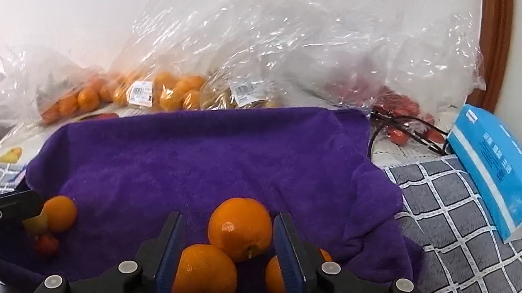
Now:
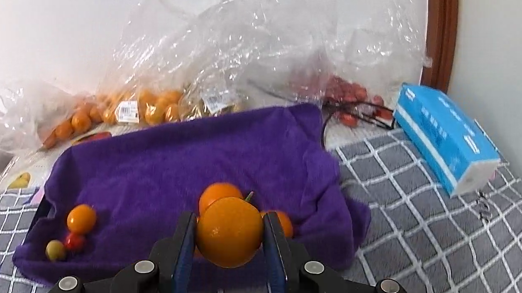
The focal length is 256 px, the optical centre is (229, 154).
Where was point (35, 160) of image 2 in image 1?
[32, 135]
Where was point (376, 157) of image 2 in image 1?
[430, 186]
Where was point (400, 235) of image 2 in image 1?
[455, 290]
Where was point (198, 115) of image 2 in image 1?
[223, 106]
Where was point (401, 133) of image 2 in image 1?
[455, 160]
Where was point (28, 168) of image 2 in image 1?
[23, 142]
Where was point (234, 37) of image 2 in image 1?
[278, 18]
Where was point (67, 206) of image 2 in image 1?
[47, 194]
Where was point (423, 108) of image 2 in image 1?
[486, 134]
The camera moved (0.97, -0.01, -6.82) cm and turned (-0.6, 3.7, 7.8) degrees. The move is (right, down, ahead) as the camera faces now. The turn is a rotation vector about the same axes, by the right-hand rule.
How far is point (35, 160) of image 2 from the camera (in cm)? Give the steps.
Match in image 1: (32, 135)
Lens distortion: too large to triangulate
Estimated depth ~ 39.0 cm
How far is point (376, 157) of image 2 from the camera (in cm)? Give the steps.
Match in image 1: (430, 186)
Lens distortion: too large to triangulate
Estimated depth ~ 27.8 cm
